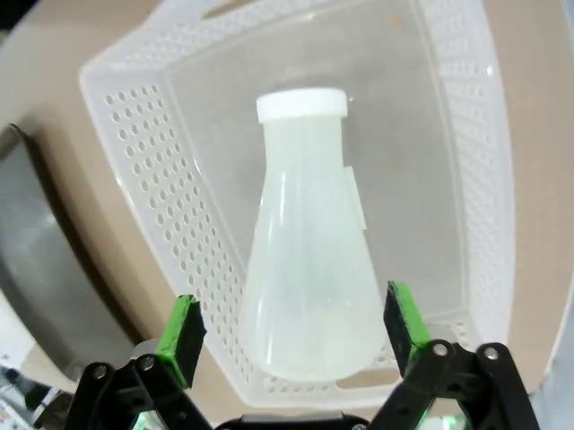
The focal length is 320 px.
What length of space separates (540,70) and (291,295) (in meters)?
0.235

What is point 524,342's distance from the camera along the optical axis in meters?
0.263

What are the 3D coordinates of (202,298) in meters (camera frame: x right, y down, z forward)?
(-0.062, 0.055, 0.226)

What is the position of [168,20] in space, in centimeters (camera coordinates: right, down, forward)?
(-6.2, -10.5, 13.6)

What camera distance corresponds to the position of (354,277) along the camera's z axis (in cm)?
18.8

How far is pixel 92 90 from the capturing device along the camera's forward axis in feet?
0.514

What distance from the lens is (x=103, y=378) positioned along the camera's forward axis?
0.079 m

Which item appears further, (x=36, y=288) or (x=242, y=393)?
(x=36, y=288)

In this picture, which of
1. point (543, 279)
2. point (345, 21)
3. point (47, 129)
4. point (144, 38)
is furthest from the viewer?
point (47, 129)

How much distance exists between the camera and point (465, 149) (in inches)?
7.25

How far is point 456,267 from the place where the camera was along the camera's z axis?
24.2 centimetres

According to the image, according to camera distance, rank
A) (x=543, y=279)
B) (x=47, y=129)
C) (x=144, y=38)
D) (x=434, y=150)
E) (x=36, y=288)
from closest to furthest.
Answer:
(x=144, y=38), (x=434, y=150), (x=543, y=279), (x=47, y=129), (x=36, y=288)

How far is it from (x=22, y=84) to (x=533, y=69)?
46.6 centimetres

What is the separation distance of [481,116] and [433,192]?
0.085 metres

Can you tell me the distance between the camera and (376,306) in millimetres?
196

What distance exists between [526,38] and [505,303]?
0.182 meters

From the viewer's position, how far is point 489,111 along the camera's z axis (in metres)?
0.130

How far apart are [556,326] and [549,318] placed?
2.2 centimetres

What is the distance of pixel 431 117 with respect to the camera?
0.197 metres

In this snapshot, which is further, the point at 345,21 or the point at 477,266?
the point at 477,266

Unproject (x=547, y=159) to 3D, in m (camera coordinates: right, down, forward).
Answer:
(0.198, -0.049, 0.187)

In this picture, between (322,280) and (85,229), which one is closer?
(322,280)

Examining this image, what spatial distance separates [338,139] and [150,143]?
12.3 centimetres
